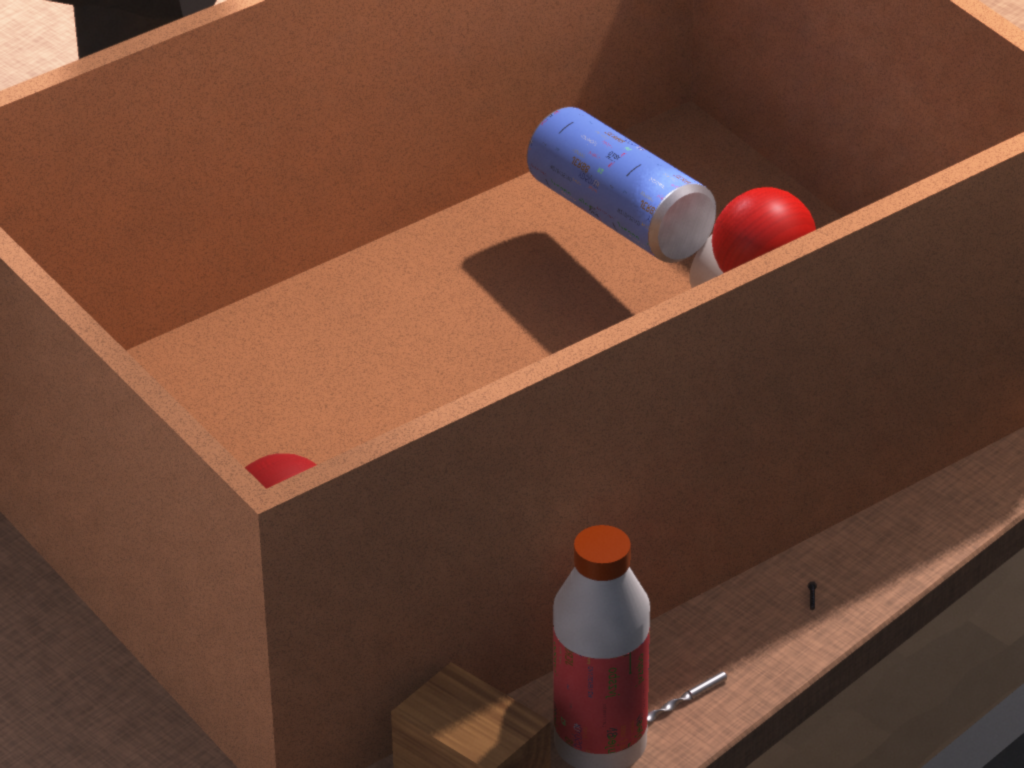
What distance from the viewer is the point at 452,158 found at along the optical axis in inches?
95.97

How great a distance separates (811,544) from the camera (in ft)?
7.261

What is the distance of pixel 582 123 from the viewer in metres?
2.367

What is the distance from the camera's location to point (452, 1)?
7.744ft

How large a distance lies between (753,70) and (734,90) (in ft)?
0.108

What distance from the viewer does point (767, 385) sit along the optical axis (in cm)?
211.2

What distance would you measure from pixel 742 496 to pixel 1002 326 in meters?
0.198

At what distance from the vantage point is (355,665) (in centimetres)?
202.3

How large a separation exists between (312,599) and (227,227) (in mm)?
437

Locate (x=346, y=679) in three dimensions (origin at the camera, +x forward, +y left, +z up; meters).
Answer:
(2.025, 0.089, -0.160)

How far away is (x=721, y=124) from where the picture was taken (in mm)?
2529

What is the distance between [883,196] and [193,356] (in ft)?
1.484

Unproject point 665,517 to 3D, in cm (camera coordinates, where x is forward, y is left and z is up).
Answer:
(212.1, -8.7, -7.6)

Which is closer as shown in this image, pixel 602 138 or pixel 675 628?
pixel 675 628

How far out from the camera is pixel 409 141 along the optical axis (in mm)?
2405

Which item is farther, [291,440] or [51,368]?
[291,440]

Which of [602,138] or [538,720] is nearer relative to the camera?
[538,720]

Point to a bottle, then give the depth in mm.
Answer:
(601, 655), 2014 mm
